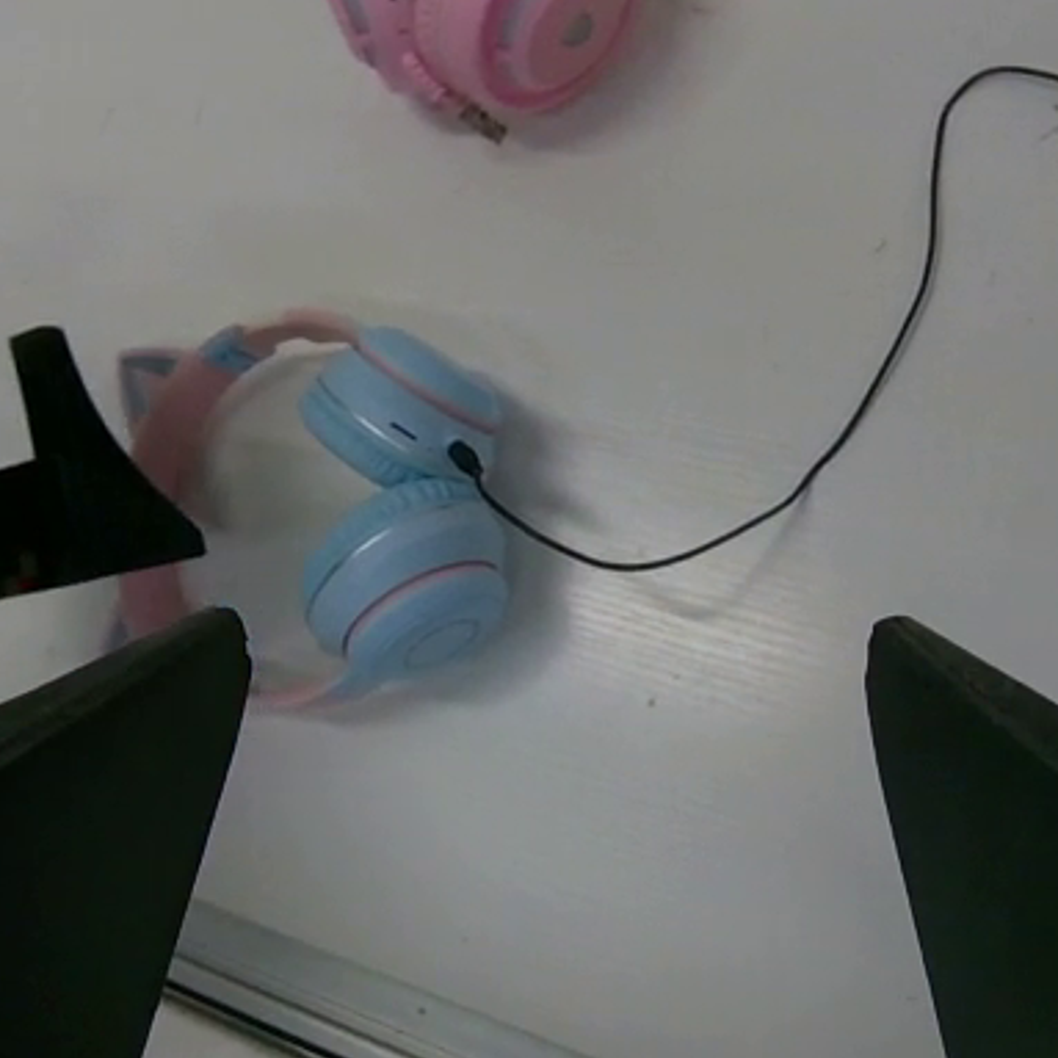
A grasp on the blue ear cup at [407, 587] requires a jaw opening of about 8.2cm.
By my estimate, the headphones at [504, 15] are 43.9cm from the camera.
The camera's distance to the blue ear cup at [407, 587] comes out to 40.4cm.
